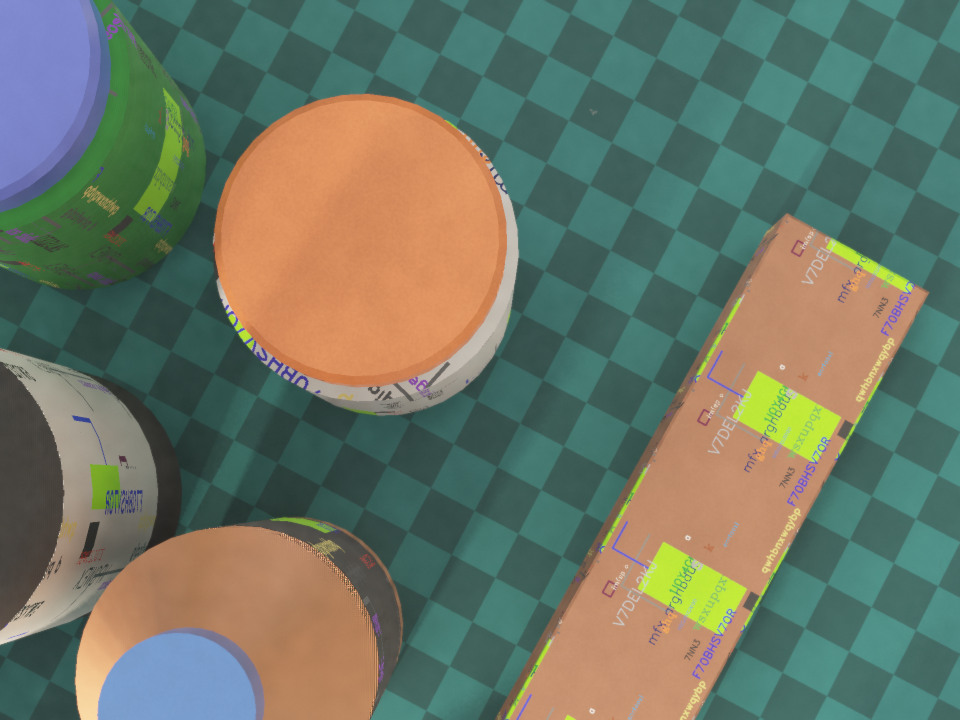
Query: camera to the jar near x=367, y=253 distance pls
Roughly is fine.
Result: 17 inches
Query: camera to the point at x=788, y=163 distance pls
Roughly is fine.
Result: 21 inches
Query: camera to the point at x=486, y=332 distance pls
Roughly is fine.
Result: 17 inches
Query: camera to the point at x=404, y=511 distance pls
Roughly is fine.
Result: 21 inches
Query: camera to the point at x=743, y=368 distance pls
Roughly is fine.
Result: 20 inches
